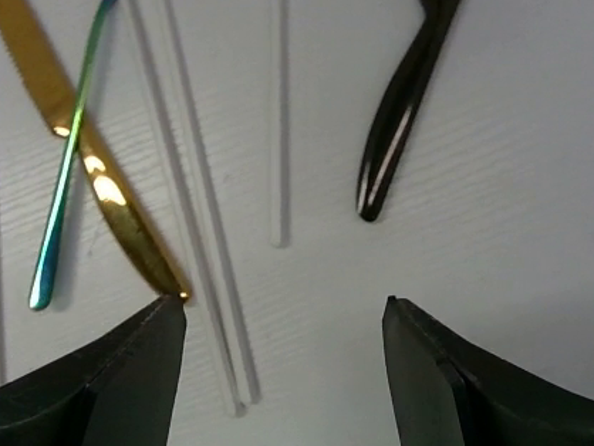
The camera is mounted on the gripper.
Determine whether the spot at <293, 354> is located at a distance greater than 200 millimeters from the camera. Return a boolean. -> True
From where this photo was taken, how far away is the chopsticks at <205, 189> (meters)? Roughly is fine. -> About 0.25 meters.
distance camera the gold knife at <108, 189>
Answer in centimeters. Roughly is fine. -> About 26 centimeters.
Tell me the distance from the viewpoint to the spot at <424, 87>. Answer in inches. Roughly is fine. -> About 10 inches.
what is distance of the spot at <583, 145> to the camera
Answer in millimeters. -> About 242 millimeters.
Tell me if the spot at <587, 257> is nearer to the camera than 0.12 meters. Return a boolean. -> False
